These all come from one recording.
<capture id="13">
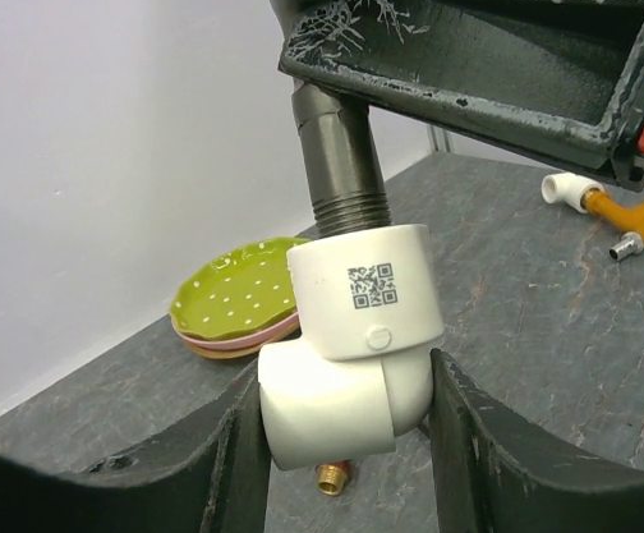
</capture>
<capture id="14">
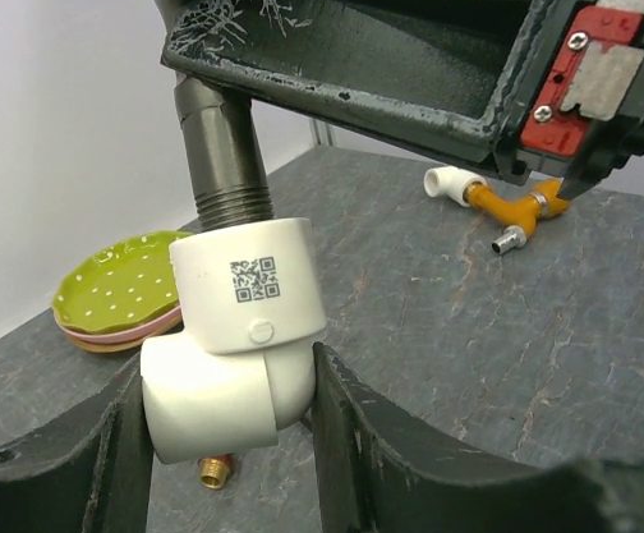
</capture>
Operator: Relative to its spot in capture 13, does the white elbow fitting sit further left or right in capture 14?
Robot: left
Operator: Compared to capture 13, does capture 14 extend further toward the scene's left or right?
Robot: right
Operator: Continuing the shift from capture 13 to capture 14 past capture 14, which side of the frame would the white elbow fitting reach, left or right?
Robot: left
